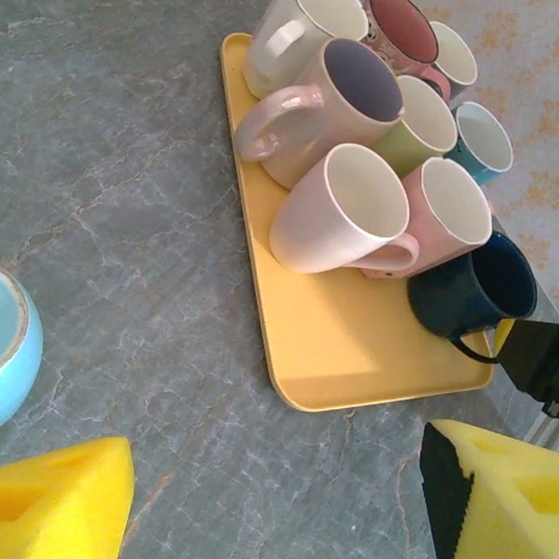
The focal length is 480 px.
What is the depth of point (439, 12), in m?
0.681
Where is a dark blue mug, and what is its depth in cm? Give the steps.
Pixel: (503, 286)
Endpoints: (431, 332), (532, 276)
Apparent size = sqrt((532 - 431)^2 + (332 - 276)^2) = 115 px
True size: about 10.8 cm
Depth = focal length * true size / apparent size = 480 * 10.8 / 115 = 45.1 cm
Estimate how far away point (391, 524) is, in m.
0.380
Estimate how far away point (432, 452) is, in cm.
8.6
